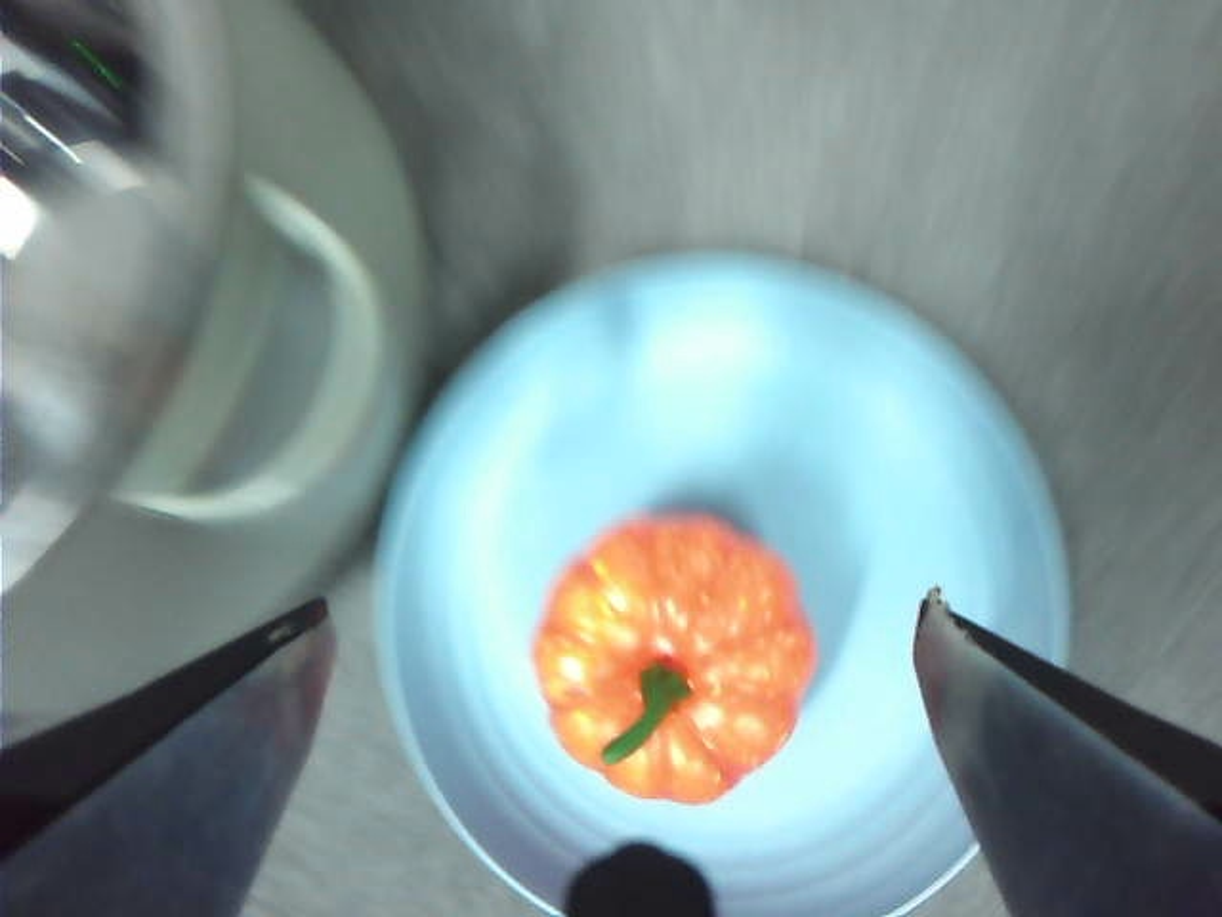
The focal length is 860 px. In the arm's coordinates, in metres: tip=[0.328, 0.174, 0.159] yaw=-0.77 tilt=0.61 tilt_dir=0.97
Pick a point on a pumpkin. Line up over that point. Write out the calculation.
Pumpkin: at (671, 650)
Going straight down, the gripper lands at: (664, 636)
Error right in the picture ≈ 0.001 m
Error up in the picture ≈ -0.003 m
Picture right, in the arm's axes = (cos(yaw), sin(yaw)) = (cos(-0.77), sin(-0.77)) = (0.718, -0.696)
Picture up, in the arm's axes = (-sin(yaw), cos(yaw)) = (0.696, 0.718)
Move = error right · picture right + error up · picture up = 0.001 · (0.718, -0.696) + (-0.003) · (0.696, 0.718) = (-0.001, -0.003) m
Goal = tip + move = (0.328, 0.174) + (-0.001, -0.003) = (0.327, 0.171) m
Distance to move = √((-0.001)² + (-0.003)²) = 0.003 m
Lined up already (within 0.02 m)? 0.003 < 0.02, so yes
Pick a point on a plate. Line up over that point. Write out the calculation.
Plate: at (764, 383)
Going straight down, the gripper lands at: (664, 636)
Error right in the picture ≈ 0.030 m
Error up in the picture ≈ 0.083 m
Picture right, in the arm's axes = (cos(yaw), sin(yaw)) = (cos(-0.77), sin(-0.77)) = (0.718, -0.696)
Picture up, in the arm's axes = (-sin(yaw), cos(yaw)) = (0.696, 0.718)
Move = error right · picture right + error up · picture up = 0.030 · (0.718, -0.696) + 0.083 · (0.696, 0.718) = (0.079, 0.039) m
Goal = tip + move = (0.328, 0.174) + (0.079, 0.039) = (0.407, 0.213) m
Distance to move = √(0.079² + 0.039²) = 0.088 m
Lined up already (within 0.02 m)? 0.088 ≥ 0.02, so no
